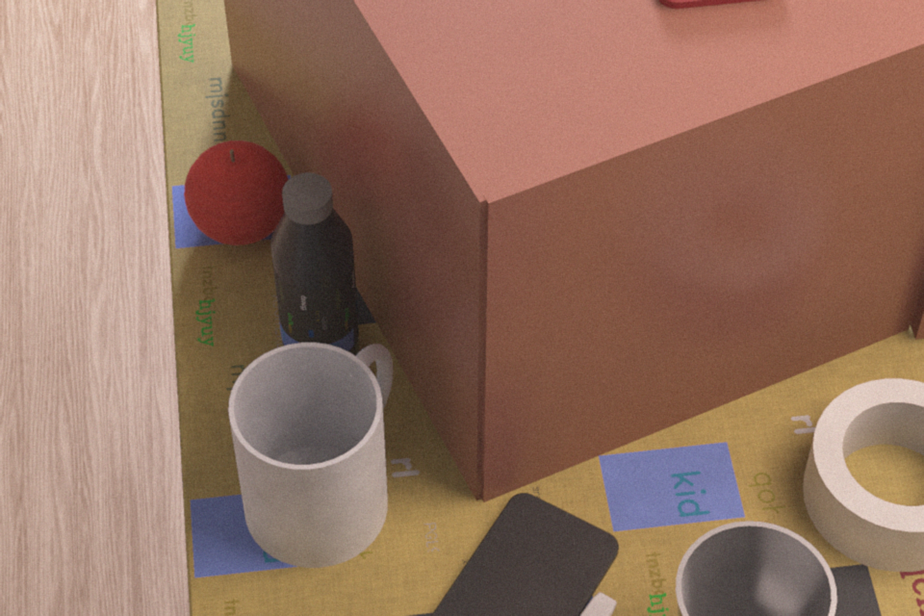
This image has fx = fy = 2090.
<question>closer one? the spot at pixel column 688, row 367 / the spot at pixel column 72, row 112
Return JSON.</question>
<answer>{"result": "spot at pixel column 688, row 367"}</answer>
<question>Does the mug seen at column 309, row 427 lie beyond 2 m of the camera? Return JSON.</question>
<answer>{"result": false}</answer>
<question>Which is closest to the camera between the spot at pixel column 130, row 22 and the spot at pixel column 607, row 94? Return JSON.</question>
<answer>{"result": "spot at pixel column 607, row 94"}</answer>
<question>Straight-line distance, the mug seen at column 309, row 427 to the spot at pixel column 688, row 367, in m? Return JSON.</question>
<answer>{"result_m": 0.24}</answer>
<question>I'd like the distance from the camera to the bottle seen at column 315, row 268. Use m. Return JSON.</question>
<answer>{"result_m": 1.28}</answer>
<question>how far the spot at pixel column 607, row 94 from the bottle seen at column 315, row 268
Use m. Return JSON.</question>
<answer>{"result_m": 0.25}</answer>
